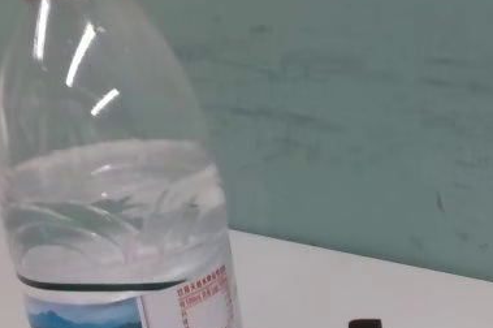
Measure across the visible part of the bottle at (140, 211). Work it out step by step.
True span ≈ 6.2 cm
Endpoints: (5, 232), (224, 199)
Apparent span = √((224 − 5)² + (232 − 199)²) = 221 px
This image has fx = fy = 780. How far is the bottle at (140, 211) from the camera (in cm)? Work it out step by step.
Depth = focal length × true span / apparent span = 780 × 6.2 / 221 = 21.9 cm
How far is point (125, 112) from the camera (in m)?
0.218
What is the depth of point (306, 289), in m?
0.520
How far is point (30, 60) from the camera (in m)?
0.217
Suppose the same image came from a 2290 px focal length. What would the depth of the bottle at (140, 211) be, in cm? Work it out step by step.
Depth = focal length × true span / apparent span = 2290 × 6.2 / 221 = 64.2 cm
